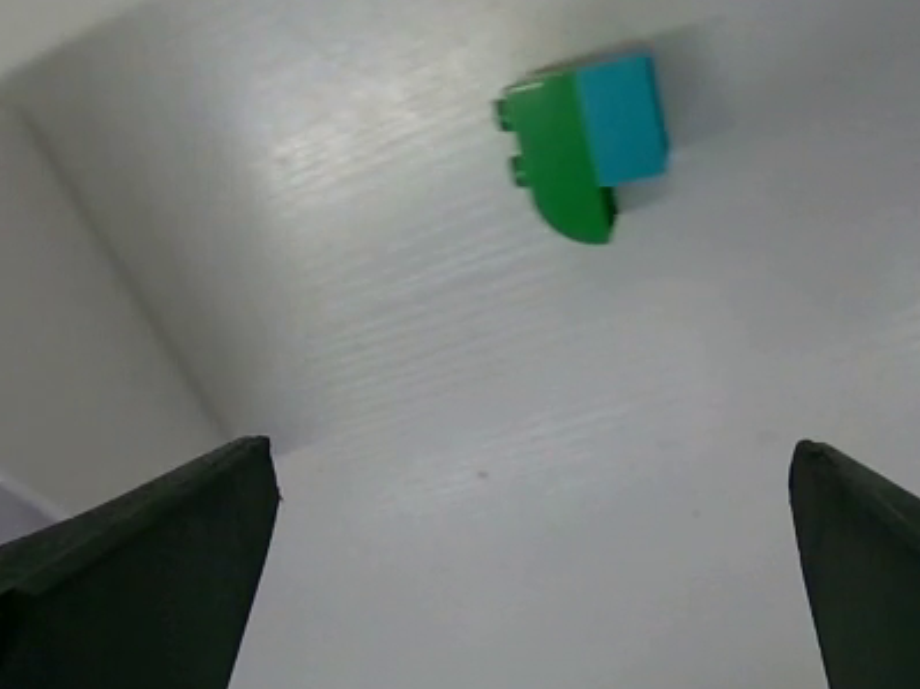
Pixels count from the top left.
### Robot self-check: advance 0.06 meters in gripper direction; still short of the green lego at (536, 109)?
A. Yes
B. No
A. Yes

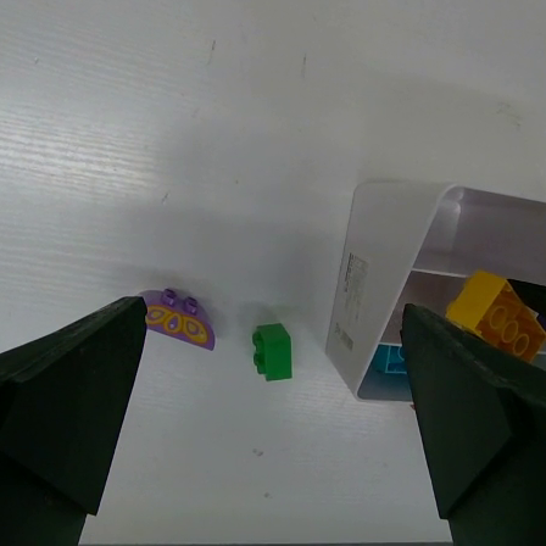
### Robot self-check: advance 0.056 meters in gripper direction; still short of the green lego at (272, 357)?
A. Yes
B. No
A. Yes

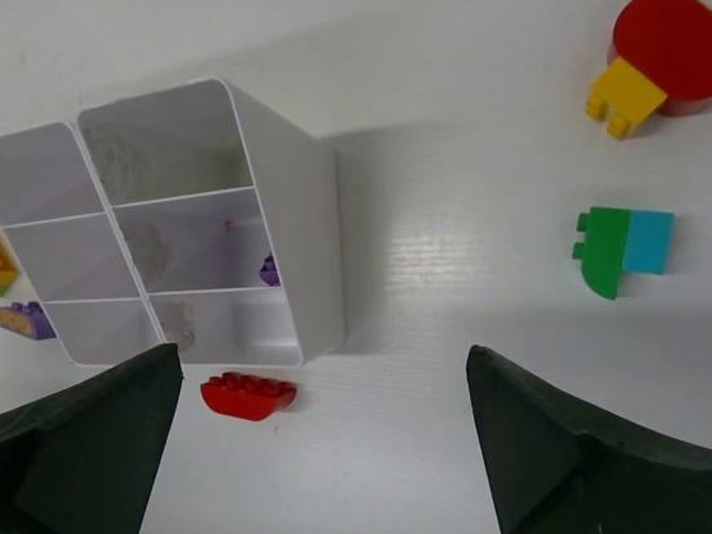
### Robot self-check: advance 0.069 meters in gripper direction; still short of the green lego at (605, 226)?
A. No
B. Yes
B. Yes

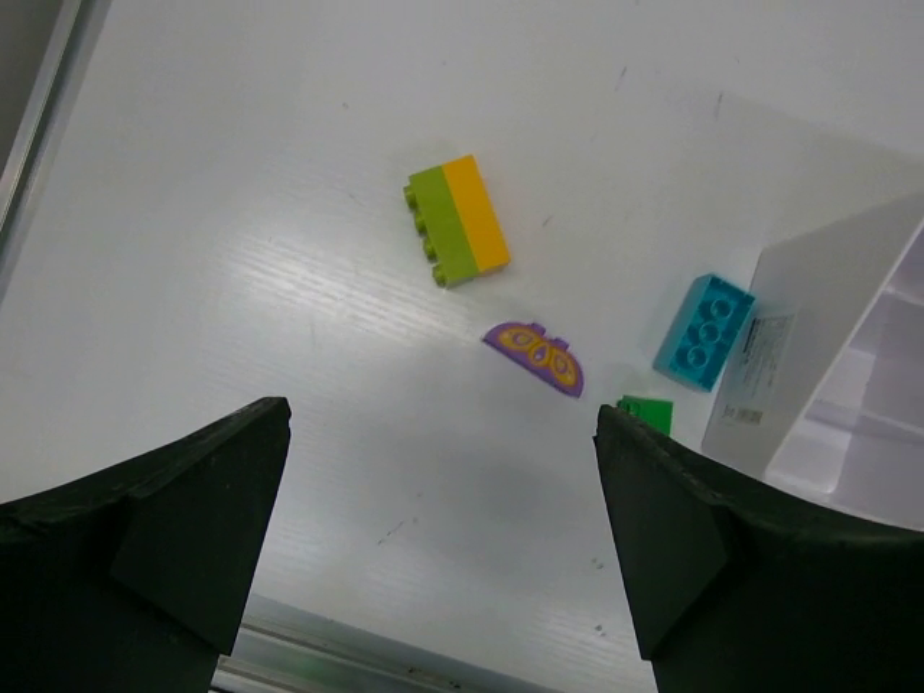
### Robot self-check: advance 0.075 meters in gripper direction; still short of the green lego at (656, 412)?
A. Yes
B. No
A. Yes

